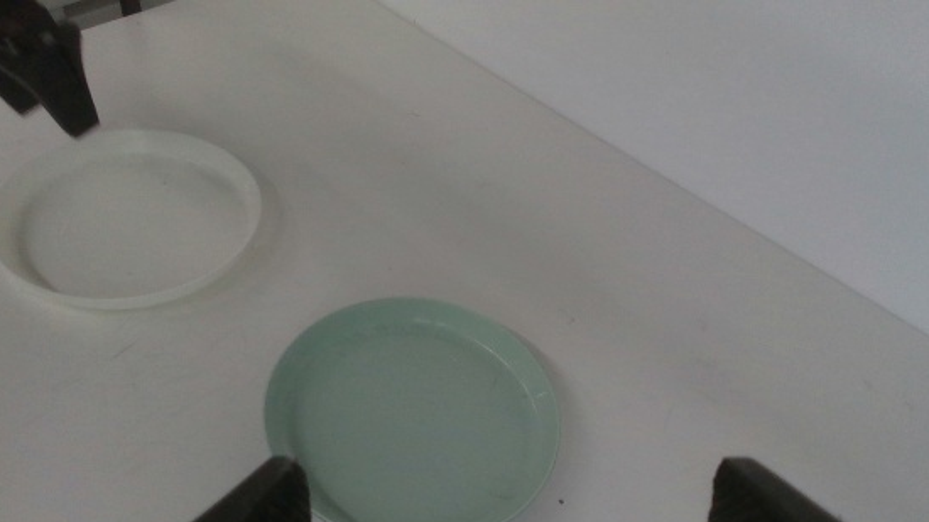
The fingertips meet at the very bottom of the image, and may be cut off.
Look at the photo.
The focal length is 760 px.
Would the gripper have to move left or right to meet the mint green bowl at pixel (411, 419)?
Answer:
left
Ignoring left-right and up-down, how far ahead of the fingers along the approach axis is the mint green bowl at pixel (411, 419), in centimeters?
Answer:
34.3 centimeters
